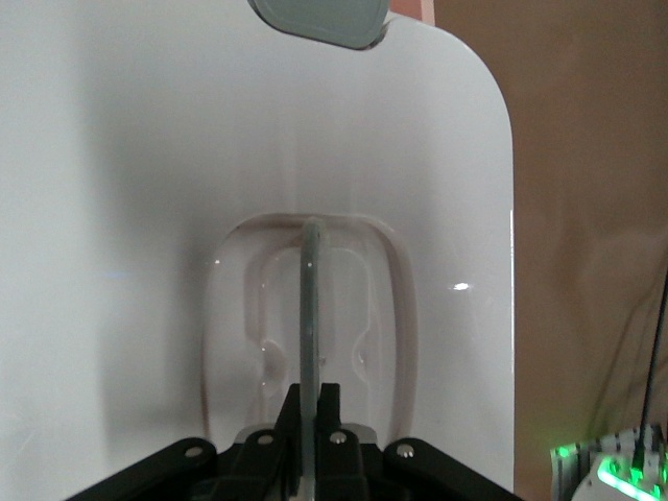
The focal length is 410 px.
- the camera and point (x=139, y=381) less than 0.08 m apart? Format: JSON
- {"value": false}
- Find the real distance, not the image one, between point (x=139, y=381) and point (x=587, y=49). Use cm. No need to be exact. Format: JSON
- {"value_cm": 65}
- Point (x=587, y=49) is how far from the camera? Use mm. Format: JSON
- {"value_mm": 544}
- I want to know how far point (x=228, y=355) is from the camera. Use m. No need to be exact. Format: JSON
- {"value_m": 0.20}
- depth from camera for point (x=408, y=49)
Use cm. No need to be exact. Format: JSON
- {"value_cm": 21}
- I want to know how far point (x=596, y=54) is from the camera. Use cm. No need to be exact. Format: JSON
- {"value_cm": 55}
